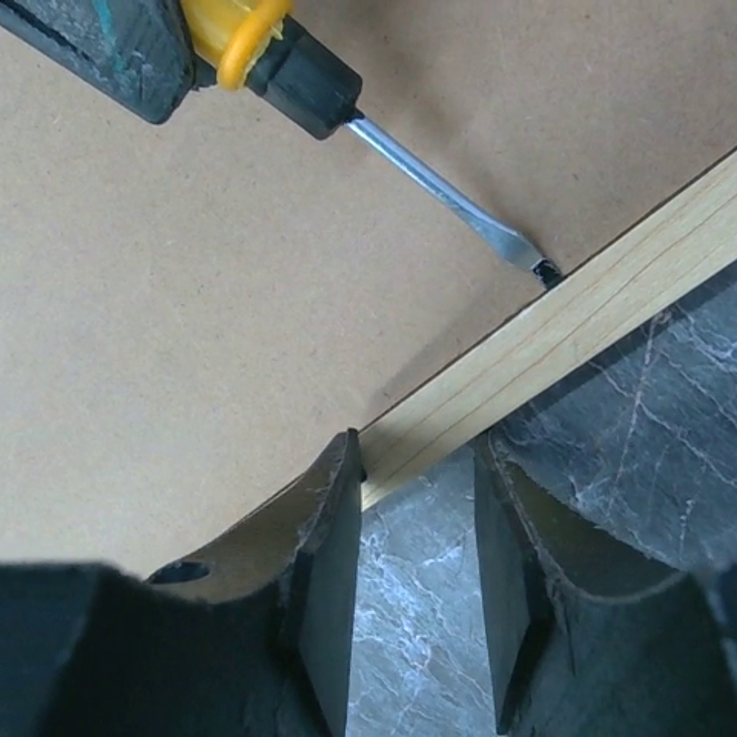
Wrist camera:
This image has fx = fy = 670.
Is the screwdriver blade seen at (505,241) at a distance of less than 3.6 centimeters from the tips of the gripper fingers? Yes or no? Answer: no
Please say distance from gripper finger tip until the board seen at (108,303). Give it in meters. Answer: 0.100
